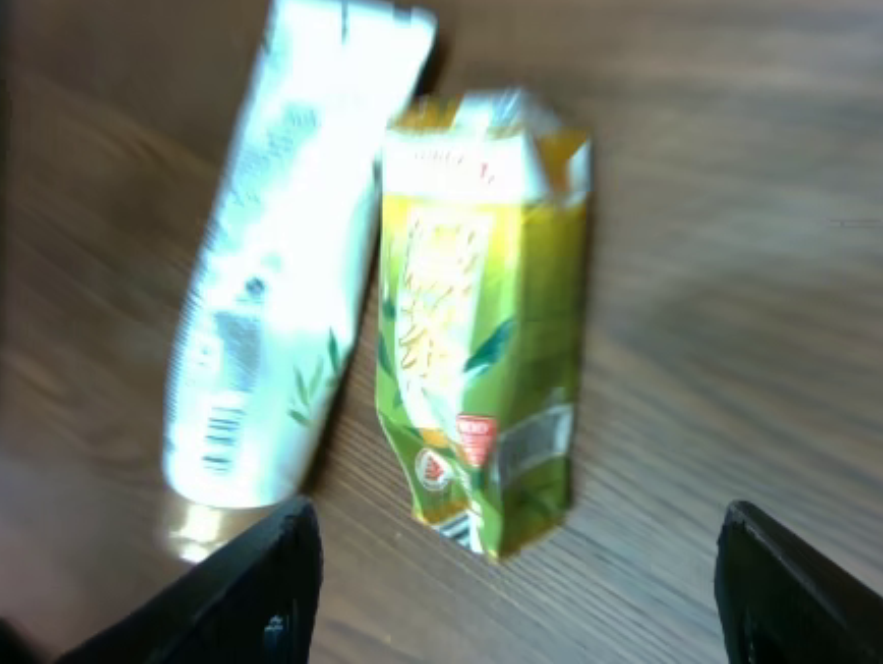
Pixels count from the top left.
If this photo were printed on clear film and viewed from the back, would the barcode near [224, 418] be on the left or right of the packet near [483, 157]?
Right
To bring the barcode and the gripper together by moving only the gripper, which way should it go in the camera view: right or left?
Left
